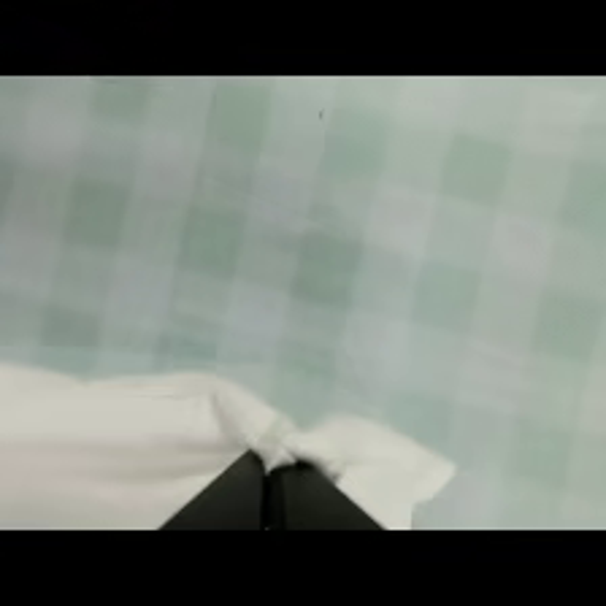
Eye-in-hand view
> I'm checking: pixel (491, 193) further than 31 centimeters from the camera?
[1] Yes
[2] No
1
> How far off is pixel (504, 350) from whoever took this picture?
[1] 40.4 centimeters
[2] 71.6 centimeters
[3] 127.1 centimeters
1
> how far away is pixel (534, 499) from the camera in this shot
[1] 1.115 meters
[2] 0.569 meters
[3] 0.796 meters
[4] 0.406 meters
4
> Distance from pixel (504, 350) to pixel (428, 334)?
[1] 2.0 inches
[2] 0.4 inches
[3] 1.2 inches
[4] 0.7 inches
1
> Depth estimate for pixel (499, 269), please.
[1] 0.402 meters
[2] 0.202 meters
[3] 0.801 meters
1
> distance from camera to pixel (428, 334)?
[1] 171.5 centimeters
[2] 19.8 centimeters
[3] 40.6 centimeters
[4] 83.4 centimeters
3
